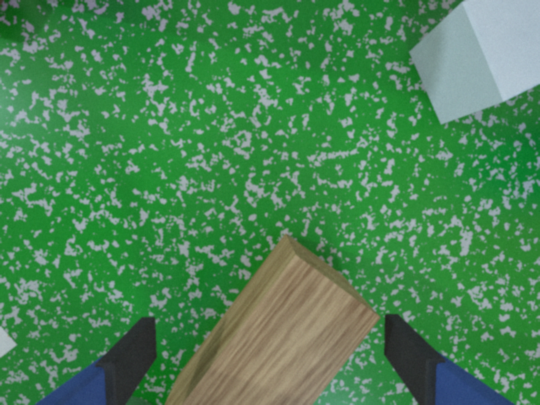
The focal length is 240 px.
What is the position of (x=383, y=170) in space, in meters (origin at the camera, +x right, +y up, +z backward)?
(0.068, 0.019, -0.143)

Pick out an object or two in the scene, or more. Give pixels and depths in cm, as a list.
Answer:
- block (278, 336): 9.9 cm

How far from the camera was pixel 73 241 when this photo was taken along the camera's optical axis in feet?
0.47

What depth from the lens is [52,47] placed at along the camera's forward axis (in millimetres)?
135

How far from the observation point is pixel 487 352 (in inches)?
5.97

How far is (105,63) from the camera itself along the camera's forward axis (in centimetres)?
13.6

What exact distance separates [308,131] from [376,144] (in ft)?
0.14

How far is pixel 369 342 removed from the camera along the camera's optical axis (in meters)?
0.15

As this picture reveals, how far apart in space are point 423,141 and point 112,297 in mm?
208

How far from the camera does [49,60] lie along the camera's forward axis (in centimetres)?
13.6

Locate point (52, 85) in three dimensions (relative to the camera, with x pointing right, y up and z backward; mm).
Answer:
(-124, 66, -136)

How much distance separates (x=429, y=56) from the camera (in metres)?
0.13

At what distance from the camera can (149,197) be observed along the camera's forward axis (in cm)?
14.1

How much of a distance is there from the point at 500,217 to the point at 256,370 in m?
0.17

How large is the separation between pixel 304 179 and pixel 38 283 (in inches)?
6.70
